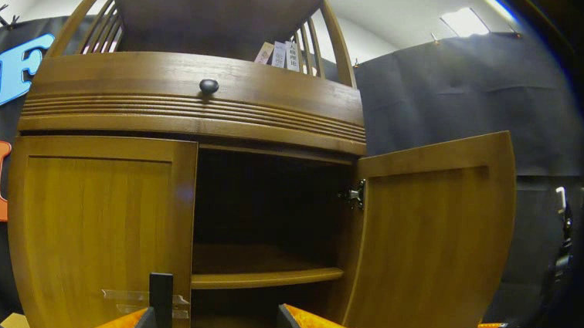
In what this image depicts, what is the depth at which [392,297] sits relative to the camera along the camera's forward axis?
285mm

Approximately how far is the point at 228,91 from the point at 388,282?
15.23 inches

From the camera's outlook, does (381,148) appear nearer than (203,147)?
No

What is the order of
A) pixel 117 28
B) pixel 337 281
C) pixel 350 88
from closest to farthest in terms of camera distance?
pixel 337 281 → pixel 350 88 → pixel 117 28

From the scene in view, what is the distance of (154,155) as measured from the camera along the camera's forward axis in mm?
276

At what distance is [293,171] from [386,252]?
260 mm

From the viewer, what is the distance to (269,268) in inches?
14.30

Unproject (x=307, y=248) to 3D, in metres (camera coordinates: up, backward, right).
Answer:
(-0.200, -0.501, 0.040)

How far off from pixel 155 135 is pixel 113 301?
0.273 metres

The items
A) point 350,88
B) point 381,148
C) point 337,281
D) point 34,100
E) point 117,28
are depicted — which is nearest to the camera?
point 34,100

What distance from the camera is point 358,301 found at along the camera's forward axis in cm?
33.5

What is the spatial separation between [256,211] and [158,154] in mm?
424

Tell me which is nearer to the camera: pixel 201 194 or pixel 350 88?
pixel 350 88

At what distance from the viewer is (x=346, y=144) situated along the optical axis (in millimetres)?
406

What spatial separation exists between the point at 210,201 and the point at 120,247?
0.361 meters

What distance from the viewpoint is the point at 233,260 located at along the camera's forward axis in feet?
1.305

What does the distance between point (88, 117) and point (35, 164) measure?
4.08 inches

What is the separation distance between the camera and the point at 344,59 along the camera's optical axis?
50.5 centimetres

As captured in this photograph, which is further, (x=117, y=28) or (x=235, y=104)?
(x=117, y=28)

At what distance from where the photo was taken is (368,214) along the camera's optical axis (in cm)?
36.9

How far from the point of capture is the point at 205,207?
0.591 metres

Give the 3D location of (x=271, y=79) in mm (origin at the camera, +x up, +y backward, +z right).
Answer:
(156, -380, -25)

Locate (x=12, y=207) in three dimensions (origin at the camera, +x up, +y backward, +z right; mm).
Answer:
(-45, -159, -354)
